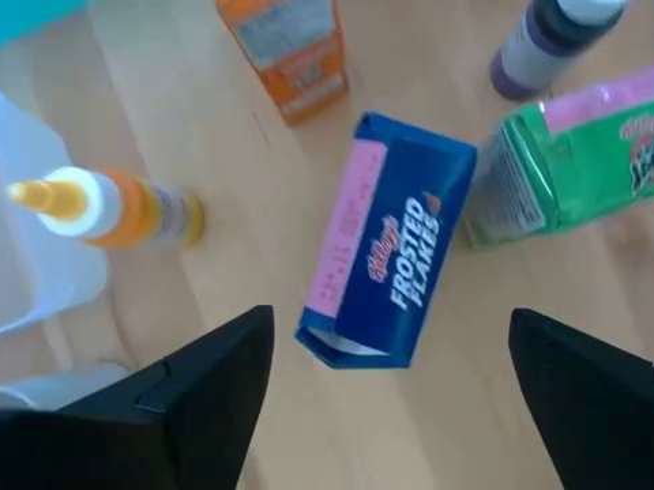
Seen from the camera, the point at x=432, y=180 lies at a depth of 5 inches.
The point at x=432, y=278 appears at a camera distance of 5 inches.
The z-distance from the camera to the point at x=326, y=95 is 10 inches.
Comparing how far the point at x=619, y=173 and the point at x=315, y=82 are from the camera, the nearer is the point at x=619, y=173.
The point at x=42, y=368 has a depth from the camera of 11 inches.
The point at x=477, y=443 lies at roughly 10 inches from the camera.
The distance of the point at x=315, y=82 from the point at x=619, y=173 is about 6 inches.
